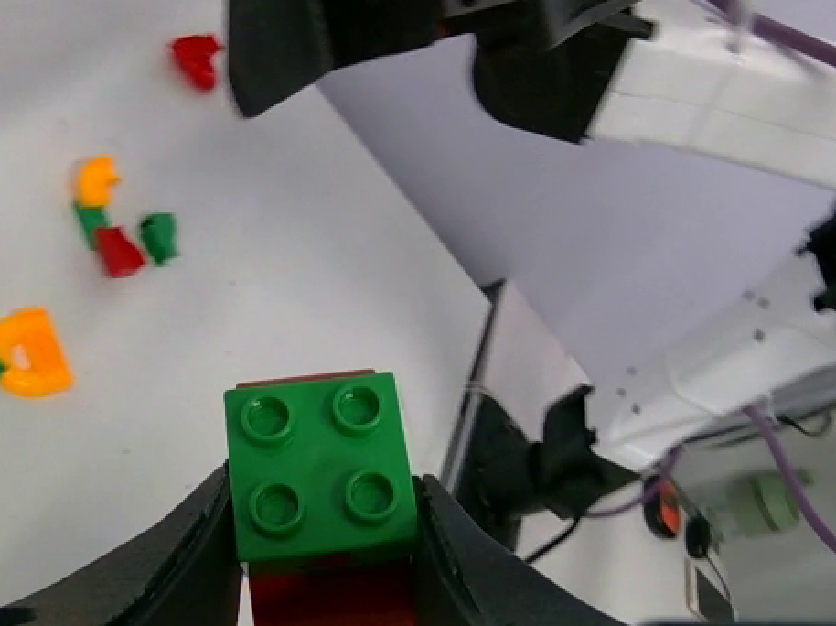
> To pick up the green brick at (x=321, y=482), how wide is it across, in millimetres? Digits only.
30
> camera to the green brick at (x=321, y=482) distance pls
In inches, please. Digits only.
4.8
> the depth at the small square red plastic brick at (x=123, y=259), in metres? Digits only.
0.435
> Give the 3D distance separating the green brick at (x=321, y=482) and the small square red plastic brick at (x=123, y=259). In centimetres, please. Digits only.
35.6
